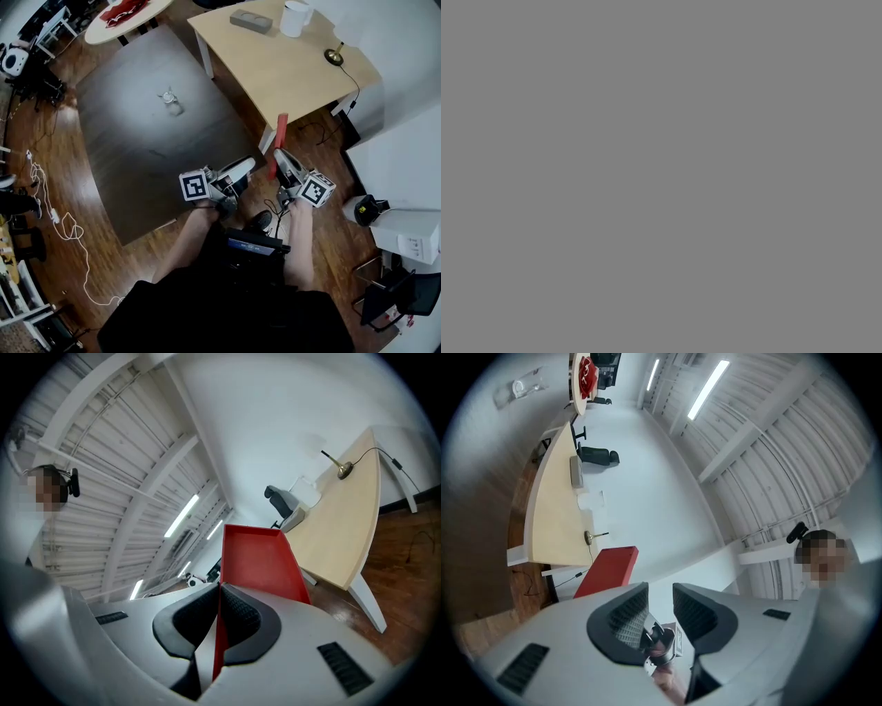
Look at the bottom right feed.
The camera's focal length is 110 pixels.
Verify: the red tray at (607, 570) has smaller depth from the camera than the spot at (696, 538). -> yes
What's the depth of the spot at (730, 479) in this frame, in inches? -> 70.0 in
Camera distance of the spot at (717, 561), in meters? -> 1.454 m
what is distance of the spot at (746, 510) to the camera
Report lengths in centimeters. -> 164.7 cm
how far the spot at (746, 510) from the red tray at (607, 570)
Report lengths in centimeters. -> 226.1 cm
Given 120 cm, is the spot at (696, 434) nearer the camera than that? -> no
